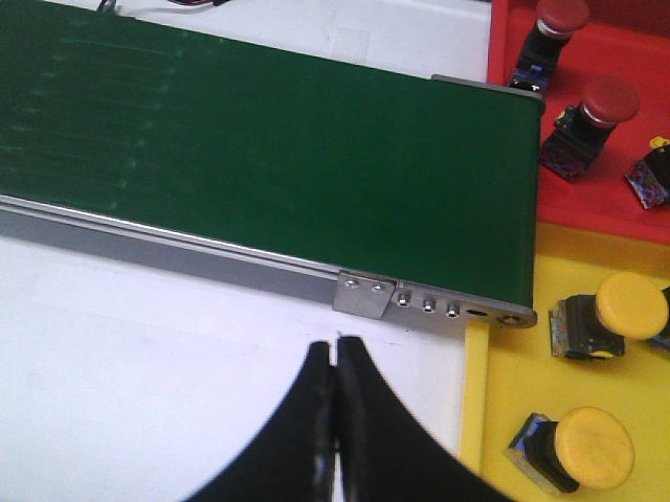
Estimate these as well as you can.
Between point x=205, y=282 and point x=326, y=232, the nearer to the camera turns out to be point x=326, y=232.
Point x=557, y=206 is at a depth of 39.4 cm.
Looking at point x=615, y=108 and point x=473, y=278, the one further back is point x=615, y=108.
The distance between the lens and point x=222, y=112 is 33.0 cm.
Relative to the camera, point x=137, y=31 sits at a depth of 35.2 cm.
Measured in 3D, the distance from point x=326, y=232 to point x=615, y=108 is 21.1 cm.
